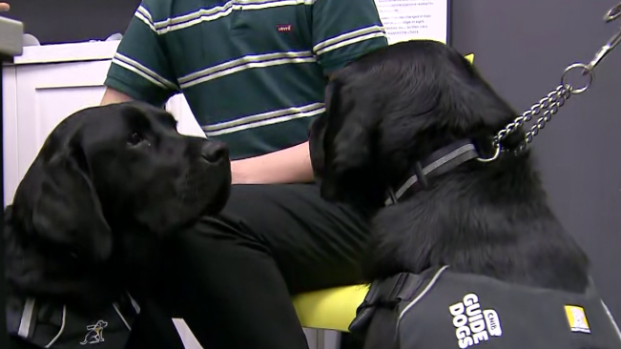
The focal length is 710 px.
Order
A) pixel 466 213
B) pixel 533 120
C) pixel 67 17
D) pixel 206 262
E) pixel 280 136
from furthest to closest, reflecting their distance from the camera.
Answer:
pixel 67 17
pixel 533 120
pixel 280 136
pixel 206 262
pixel 466 213

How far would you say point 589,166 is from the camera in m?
1.98

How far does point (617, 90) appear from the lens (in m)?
1.96

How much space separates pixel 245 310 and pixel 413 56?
0.43 metres

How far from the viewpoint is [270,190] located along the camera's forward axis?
1.14 meters

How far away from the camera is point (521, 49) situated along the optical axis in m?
2.05

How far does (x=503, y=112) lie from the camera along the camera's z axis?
3.04 ft

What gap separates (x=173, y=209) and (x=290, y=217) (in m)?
0.18

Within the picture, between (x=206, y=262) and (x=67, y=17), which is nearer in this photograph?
(x=206, y=262)

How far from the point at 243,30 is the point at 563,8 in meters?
1.14

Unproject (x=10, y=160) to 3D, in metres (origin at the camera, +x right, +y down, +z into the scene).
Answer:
(-0.81, -0.04, 1.90)

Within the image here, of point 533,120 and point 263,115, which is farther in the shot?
point 533,120

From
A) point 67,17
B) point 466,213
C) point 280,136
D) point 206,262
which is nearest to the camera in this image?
point 466,213

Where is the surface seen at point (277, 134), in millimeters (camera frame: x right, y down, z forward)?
(-58, -69, 1240)

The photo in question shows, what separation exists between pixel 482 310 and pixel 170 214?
20.8 inches

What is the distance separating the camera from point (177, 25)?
4.32 ft

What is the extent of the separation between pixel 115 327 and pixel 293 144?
1.50ft

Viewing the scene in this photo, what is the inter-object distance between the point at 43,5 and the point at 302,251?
5.63 feet

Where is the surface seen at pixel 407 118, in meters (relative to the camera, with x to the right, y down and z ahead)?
(0.12, -0.07, 0.91)

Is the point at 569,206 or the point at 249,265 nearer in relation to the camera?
the point at 249,265

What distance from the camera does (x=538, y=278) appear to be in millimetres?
733

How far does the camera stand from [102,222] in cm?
95

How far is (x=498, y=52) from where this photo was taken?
2071 mm
